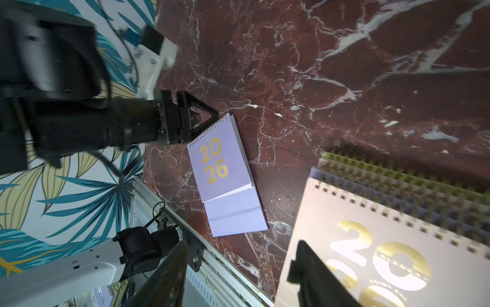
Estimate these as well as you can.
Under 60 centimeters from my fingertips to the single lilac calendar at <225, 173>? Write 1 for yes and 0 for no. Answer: 1
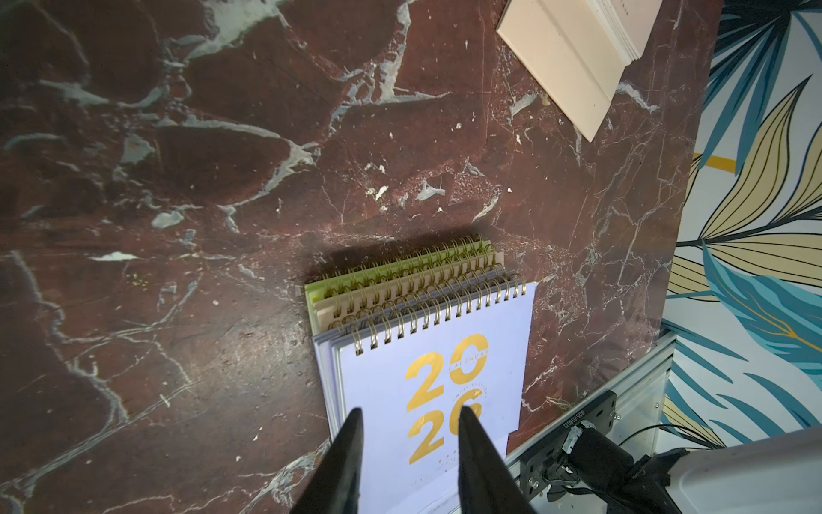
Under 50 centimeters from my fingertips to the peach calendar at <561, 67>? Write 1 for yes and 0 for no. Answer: 1
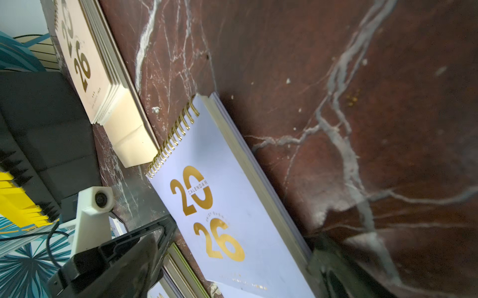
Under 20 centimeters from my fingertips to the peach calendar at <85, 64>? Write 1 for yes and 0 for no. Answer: 0
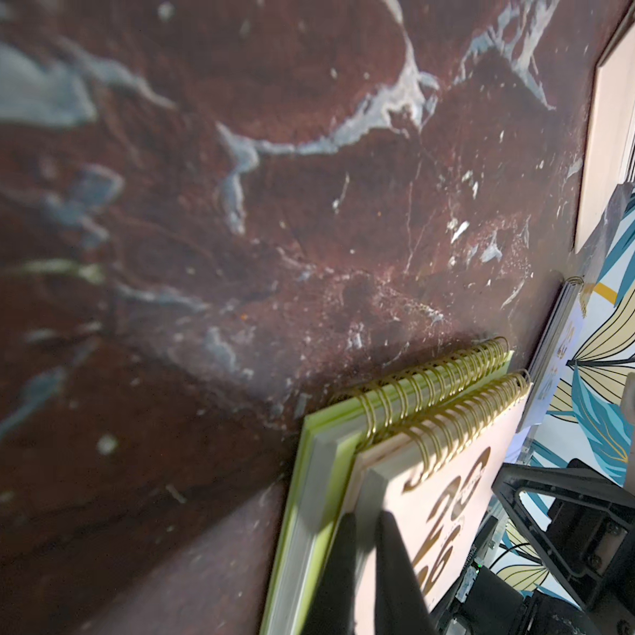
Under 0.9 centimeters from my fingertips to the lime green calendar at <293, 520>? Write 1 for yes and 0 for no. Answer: 0
